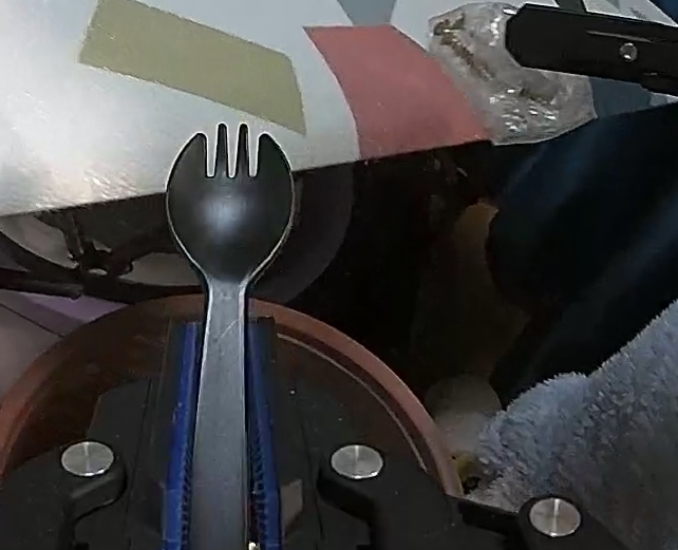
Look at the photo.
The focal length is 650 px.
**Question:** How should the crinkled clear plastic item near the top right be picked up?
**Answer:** It should be grasped gently, as thin plastic may deform or slip under a firm grip.

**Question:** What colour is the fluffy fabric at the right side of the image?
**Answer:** The fluffy fabric is a light greyish blue.

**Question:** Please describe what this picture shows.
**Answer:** A gripper with blue-edged jaws holds a dark spork upright in front of a pale surface with coloured geometric shapes, with a crinkled clear plastic item on the surface and a fluffy grey-blue fabric at the lower right.

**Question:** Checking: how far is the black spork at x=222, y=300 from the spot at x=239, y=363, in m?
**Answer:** 0.020 metres.

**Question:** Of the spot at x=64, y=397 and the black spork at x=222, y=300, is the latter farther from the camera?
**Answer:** Nope.

